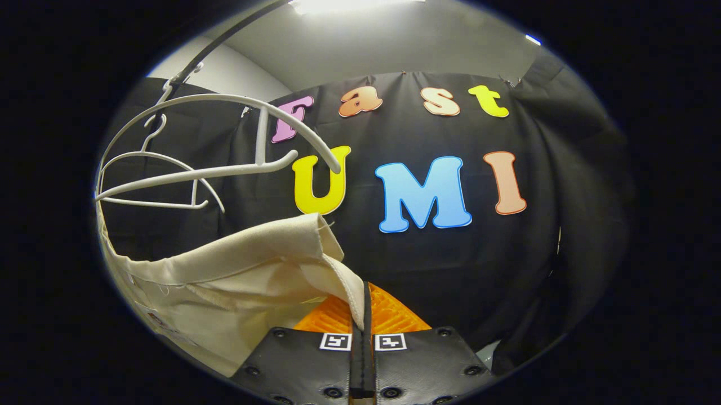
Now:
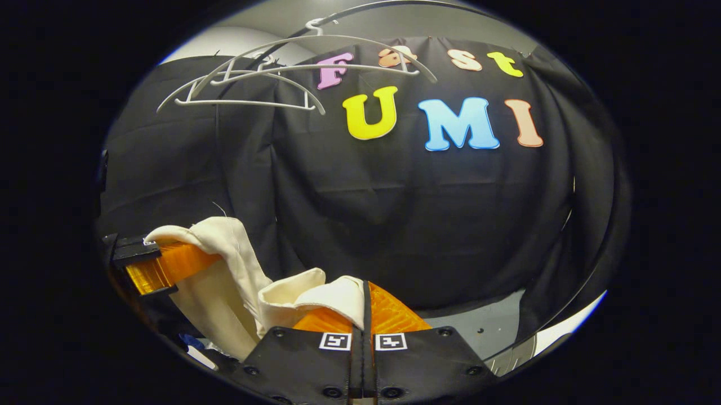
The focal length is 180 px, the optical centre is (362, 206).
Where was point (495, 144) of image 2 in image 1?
[467, 220]
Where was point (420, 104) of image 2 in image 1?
[378, 171]
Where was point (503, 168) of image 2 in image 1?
[474, 247]
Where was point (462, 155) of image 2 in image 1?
[425, 236]
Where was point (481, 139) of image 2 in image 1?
[449, 215]
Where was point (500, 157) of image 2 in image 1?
[471, 234]
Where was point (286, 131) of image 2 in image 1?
[235, 193]
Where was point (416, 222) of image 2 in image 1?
hidden
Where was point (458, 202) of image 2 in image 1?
[416, 292]
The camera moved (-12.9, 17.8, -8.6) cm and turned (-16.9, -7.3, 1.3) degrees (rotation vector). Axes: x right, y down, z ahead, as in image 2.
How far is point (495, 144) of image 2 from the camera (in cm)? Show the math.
Same point in image 1: (467, 220)
Lens distortion: too large to triangulate
Estimated depth: about 56.7 cm
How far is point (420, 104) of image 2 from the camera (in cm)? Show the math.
Same point in image 1: (378, 171)
Lens distortion: too large to triangulate
Estimated depth: about 65.4 cm
